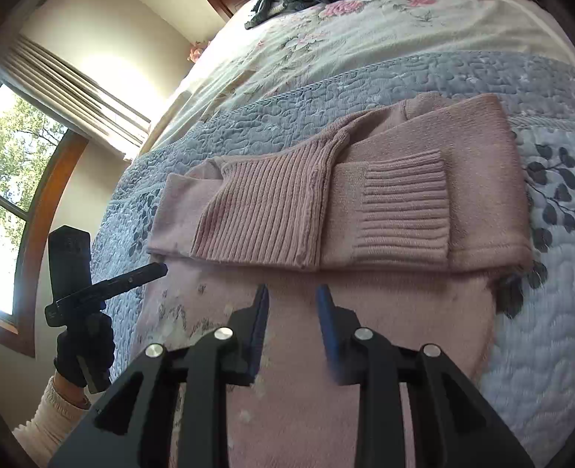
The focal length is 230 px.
Depth difference? the spot at pixel column 219, row 235 vs. the spot at pixel column 361, row 246. Give it in mm.
The spot at pixel column 219, row 235 sits 98 mm further back.
What's the z-distance of the spot at pixel column 242, row 361 from the camera? Give it in mm.
68 mm.
What's the distance from my viewpoint to the spot at pixel column 261, row 305? Give it in mm.
100 mm from the camera.
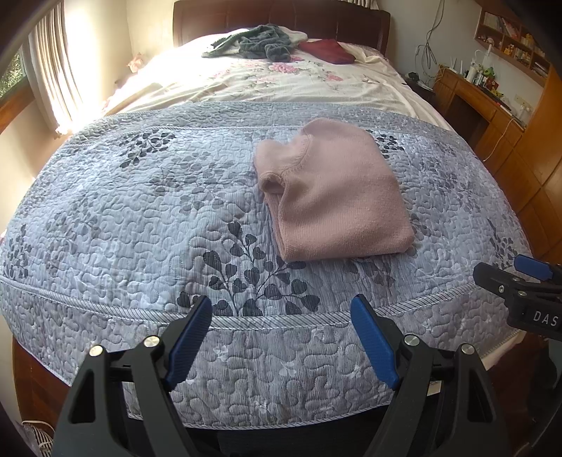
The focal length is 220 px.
Depth difference? the spot at pixel column 219, row 146 vs. the spot at pixel column 312, row 154. Give it in mm.
The spot at pixel column 219, row 146 sits 102 mm further back.
What's the z-distance of the spot at pixel column 406, row 320 from the camera? Give it in mm.
270 mm.
What's the distance from my viewpoint to the spot at pixel column 375, row 162? Give it in mm.
325 mm from the camera.
